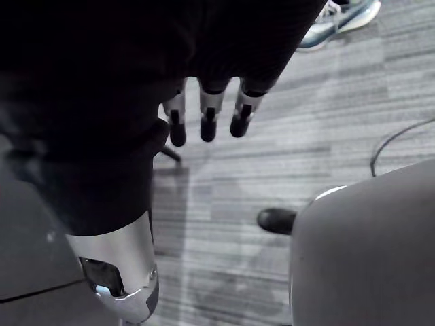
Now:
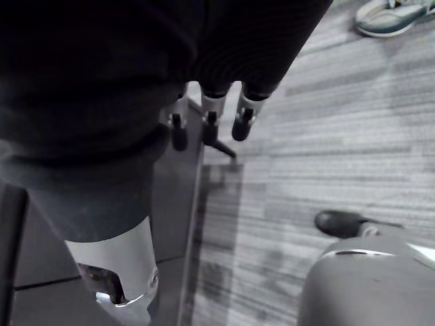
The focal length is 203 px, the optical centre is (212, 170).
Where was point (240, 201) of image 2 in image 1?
[187, 205]
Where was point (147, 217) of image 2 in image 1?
on the gripper
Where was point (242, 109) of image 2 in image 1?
on the gripper
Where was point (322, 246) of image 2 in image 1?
[264, 242]
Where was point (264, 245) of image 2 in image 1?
[212, 248]
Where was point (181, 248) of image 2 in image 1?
hidden
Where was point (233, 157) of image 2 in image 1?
[178, 161]
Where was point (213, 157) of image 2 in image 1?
[158, 162]
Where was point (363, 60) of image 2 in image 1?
[290, 71]
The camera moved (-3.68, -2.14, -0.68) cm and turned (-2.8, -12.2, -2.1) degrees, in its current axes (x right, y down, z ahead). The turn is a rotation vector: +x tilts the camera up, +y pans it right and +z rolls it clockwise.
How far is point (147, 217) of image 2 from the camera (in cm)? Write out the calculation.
Match in image 1: it moves with the camera, so can't triangulate
Depth ≈ 8.4 cm
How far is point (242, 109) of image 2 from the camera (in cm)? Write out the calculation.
Match in image 1: it moves with the camera, so can't triangulate
Depth ≈ 12.4 cm
